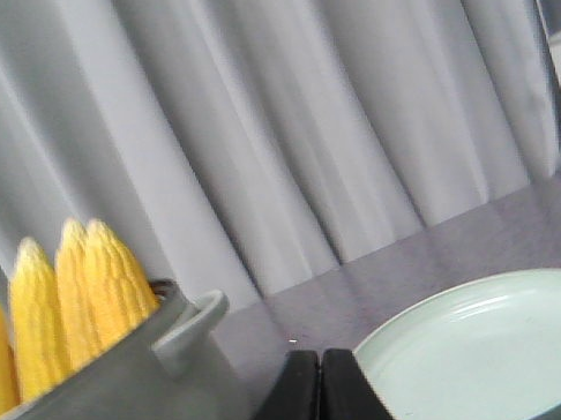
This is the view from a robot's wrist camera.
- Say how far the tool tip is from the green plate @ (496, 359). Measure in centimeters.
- 29.2 cm
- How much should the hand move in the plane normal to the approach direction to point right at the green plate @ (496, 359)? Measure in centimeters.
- 12.2 cm to the right, 13.5 cm down
